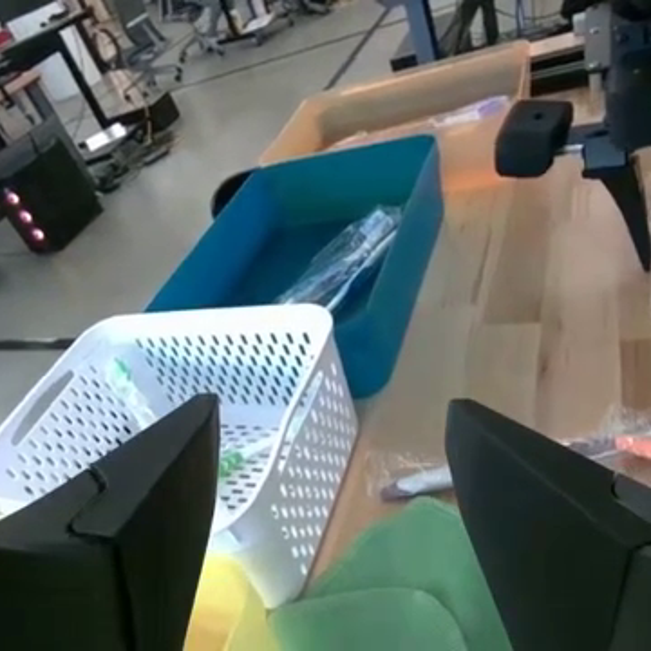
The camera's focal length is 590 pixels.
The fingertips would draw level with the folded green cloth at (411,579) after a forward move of 120 mm.
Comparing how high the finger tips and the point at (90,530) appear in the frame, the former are higher.
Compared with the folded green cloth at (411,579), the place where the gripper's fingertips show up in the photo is higher.
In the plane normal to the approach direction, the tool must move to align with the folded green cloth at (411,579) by 47 mm to the right and 147 mm down.
